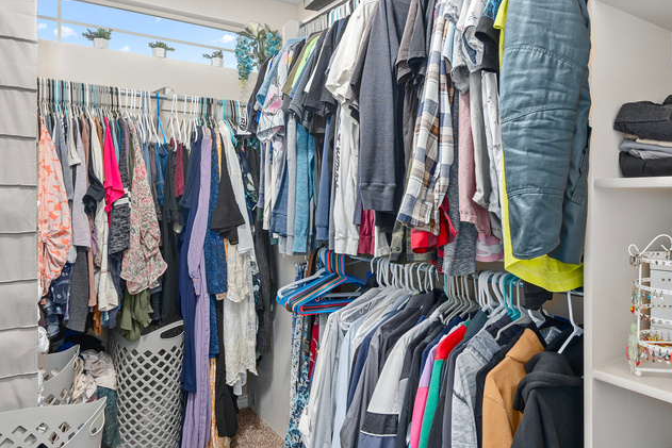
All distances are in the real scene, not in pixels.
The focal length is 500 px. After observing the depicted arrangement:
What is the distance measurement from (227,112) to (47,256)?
46.0 inches

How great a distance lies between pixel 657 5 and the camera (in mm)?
1050

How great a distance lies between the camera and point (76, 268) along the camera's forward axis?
7.58 feet

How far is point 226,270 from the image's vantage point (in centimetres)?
259

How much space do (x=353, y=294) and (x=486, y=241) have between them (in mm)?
989

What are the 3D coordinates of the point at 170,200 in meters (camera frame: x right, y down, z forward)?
(-0.79, -0.12, 2.51)

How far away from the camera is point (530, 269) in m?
1.08

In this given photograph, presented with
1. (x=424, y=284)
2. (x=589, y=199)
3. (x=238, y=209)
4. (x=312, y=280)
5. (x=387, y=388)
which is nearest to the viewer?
(x=589, y=199)

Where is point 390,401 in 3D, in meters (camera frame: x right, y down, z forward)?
(0.15, 0.48, 1.39)

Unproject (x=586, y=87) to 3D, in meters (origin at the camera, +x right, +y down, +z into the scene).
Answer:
(0.54, -0.29, 1.02)

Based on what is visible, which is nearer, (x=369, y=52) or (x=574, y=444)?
(x=574, y=444)

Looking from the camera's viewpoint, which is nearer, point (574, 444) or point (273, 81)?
point (574, 444)

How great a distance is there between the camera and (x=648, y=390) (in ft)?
3.12

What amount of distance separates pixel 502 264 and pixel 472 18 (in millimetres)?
890

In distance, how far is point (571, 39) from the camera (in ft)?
3.10

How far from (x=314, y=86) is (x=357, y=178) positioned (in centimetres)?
39

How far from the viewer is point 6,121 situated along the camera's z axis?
138 centimetres

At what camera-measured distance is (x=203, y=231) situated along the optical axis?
2.51 m

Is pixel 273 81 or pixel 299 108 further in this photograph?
pixel 273 81

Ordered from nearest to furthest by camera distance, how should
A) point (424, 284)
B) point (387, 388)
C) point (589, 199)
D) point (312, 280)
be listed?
point (589, 199) < point (387, 388) < point (424, 284) < point (312, 280)

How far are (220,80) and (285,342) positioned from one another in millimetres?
1626

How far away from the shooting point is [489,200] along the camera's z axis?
3.76 ft

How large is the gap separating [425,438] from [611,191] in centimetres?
74
